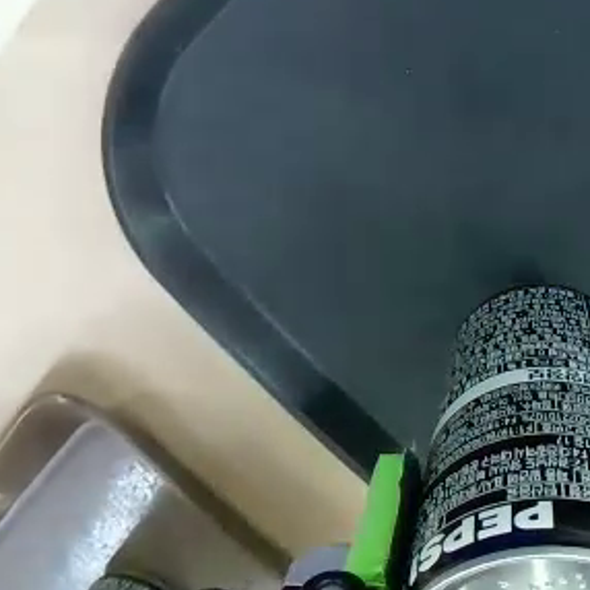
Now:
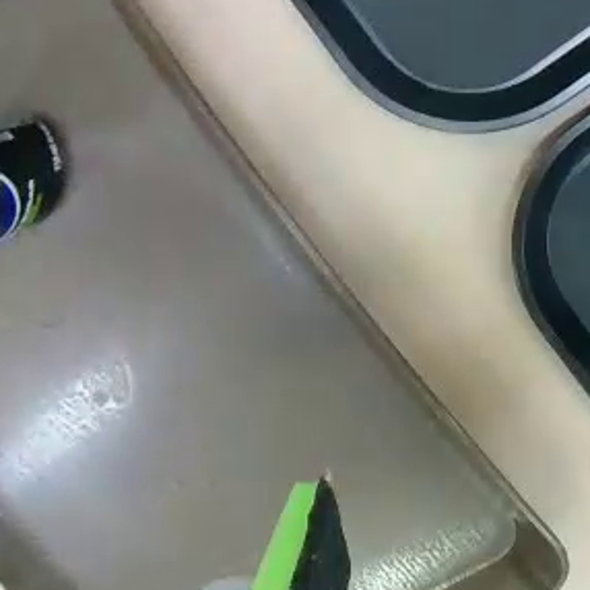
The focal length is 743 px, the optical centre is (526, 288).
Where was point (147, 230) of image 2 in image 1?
out of view
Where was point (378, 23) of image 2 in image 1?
hidden
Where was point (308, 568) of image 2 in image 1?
on the gripper
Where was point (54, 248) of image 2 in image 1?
out of view
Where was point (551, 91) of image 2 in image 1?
out of view
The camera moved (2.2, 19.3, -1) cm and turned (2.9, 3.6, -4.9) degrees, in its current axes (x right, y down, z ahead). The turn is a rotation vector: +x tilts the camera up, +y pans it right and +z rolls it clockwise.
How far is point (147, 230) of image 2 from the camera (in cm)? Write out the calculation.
Match in image 1: out of view, so can't triangulate
Depth by eye ≈ 28.6 cm
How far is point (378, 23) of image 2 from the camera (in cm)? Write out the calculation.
Match in image 1: hidden, so can't triangulate
Depth by eye ≈ 26.7 cm
